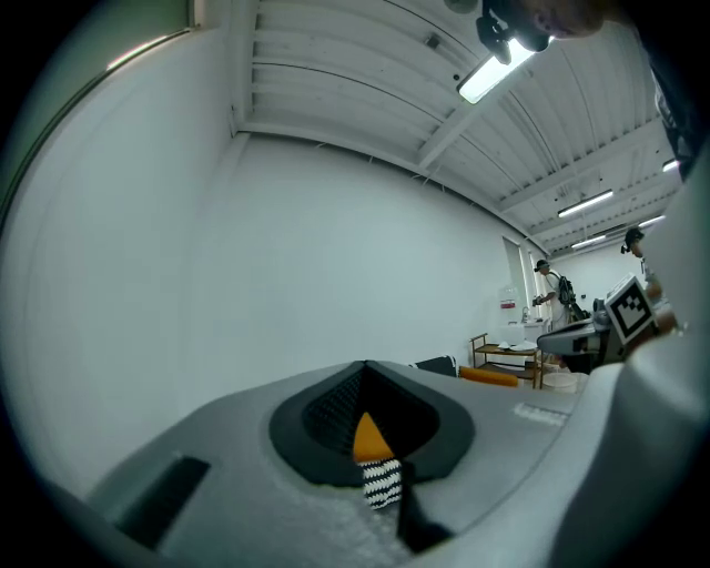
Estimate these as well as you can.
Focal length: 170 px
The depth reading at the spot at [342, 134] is 128 cm.
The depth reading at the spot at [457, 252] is 177 cm.
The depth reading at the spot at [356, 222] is 136 cm.
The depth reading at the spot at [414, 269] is 148 cm.
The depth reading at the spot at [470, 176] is 179 cm.
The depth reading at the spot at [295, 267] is 111 cm.
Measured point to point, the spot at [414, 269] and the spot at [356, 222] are 66 cm apart.
